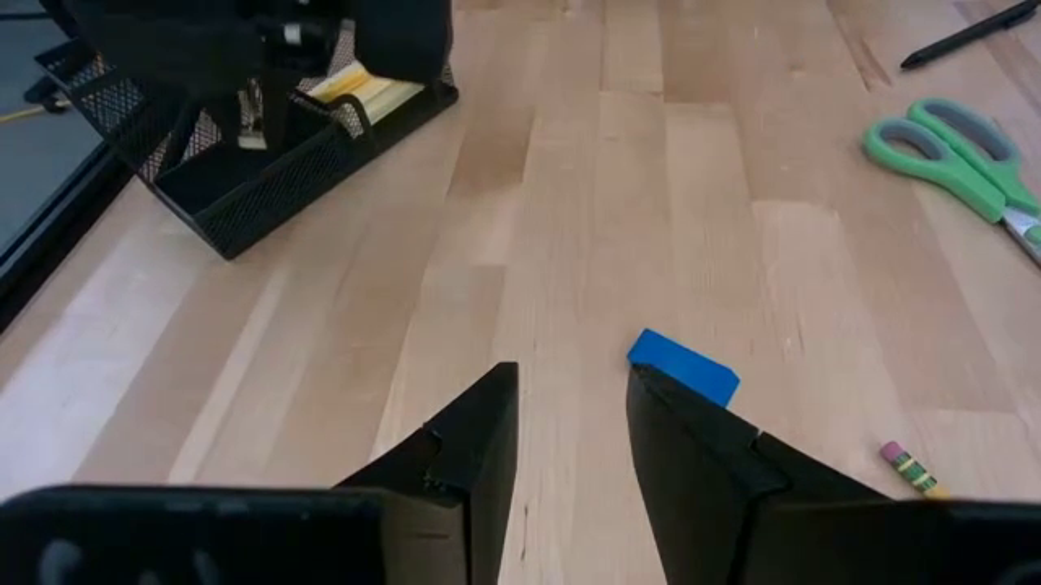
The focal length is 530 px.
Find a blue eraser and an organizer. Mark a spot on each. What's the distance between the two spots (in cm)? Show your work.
Blue eraser: pixel (706, 376), depth ~ 24.3 cm
Organizer: pixel (233, 189), depth ~ 30.2 cm
Offset in the image plane ~ 27.1 cm
Depth offset = 30.2 - 24.3 = 5.9 cm
Straight-line distance = sqrt(offset in the image plane**2 + depth offset**2) = sqrt(27.1**2 + 5.9**2) = 27.7 cm
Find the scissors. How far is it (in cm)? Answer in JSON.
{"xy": [970, 163], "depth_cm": 30.5}
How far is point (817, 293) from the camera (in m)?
0.272
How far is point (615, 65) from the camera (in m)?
0.413
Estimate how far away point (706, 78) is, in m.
0.392
